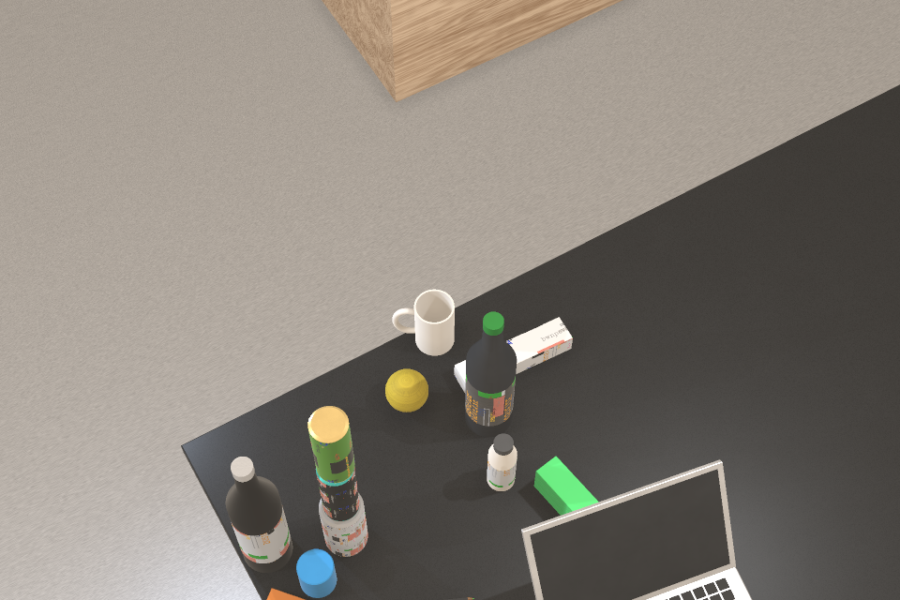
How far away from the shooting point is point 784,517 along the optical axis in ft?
6.846

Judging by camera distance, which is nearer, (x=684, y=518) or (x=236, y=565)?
(x=684, y=518)

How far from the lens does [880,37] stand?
365.7 centimetres

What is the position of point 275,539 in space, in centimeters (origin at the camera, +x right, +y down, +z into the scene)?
(-25.2, 34.6, 195.0)

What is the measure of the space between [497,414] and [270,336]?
1.187m

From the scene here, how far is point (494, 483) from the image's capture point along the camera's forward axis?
2089 mm

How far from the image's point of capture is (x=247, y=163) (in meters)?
3.434

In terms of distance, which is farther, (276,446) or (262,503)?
(276,446)

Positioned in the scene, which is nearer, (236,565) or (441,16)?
(236,565)

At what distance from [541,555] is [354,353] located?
1.297 meters

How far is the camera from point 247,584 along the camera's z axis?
9.359ft

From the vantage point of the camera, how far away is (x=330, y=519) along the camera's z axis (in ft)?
6.412

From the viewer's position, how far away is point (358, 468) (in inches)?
83.86

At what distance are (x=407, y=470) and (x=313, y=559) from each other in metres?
0.224

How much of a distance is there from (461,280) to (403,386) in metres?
1.139

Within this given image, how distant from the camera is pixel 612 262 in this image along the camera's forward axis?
233.3 centimetres

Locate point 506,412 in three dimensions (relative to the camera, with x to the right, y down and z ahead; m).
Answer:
(0.088, 0.174, 2.105)
